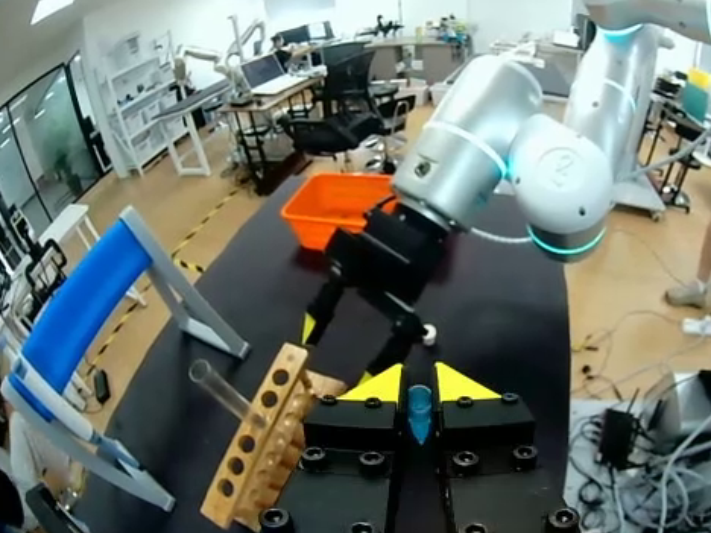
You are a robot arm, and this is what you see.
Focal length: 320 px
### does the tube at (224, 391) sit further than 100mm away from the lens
Yes

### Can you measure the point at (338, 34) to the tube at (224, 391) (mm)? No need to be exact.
Approx. 5712mm

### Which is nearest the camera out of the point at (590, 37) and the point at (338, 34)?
The point at (590, 37)

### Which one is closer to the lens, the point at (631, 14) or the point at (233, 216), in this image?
The point at (631, 14)

